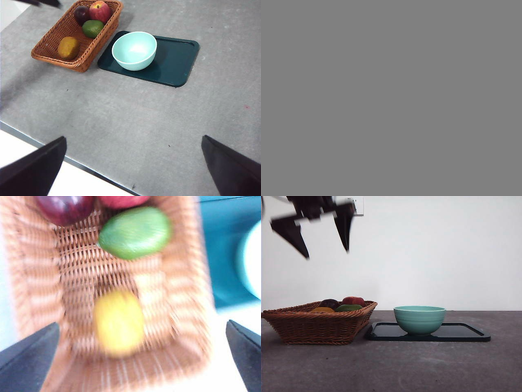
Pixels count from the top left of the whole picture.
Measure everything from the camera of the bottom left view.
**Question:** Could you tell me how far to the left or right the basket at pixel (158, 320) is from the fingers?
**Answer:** 2 cm right

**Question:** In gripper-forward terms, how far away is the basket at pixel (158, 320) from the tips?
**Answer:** 15 cm

